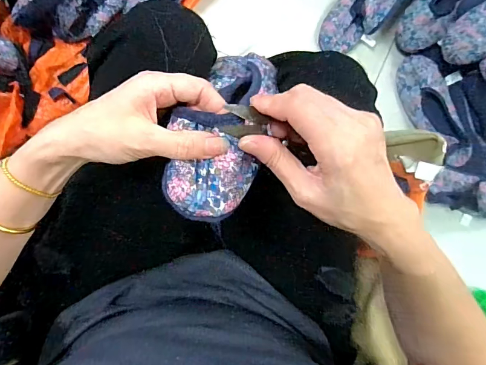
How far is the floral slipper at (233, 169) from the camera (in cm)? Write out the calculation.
Edges: (235, 55), (194, 220)
True span across the line of sight ≈ 15.1 cm
Apparent span = sqrt((235 - 194)^2 + (220 - 55)^2) = 170 px
Focal length ≈ 380 px
Depth = focal length * true span / apparent span = 380 * 15.1 / 170 = 33.8 cm
